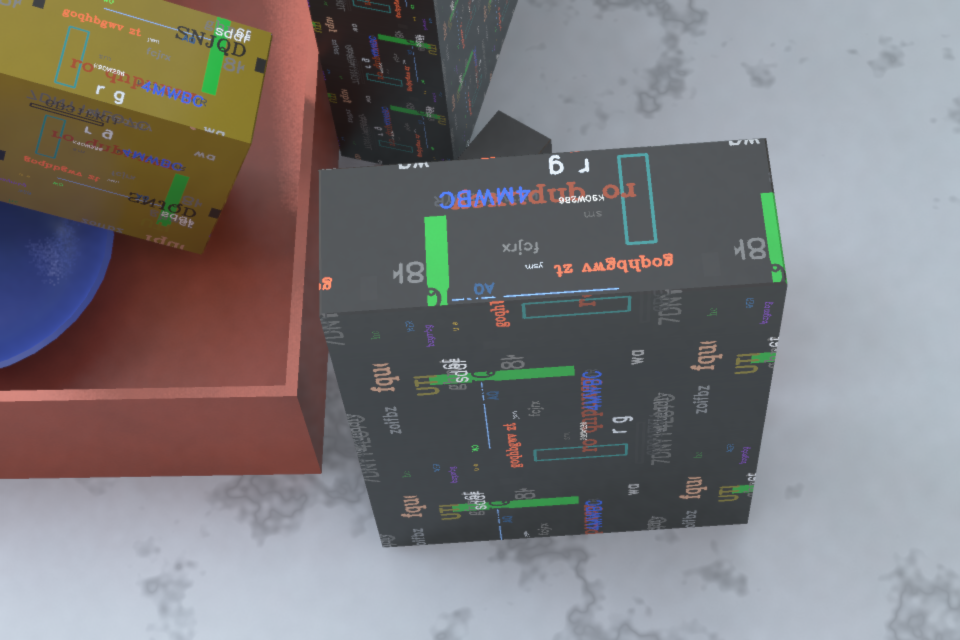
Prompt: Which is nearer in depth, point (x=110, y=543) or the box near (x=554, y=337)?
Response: the box near (x=554, y=337)

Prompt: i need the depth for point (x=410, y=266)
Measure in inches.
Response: 24.6 inches

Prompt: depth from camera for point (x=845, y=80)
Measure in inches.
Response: 35.3 inches

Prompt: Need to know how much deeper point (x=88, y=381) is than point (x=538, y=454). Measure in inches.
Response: 4.7 inches

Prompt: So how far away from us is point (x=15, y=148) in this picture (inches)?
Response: 31.3 inches

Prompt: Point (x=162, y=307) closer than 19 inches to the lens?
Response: no

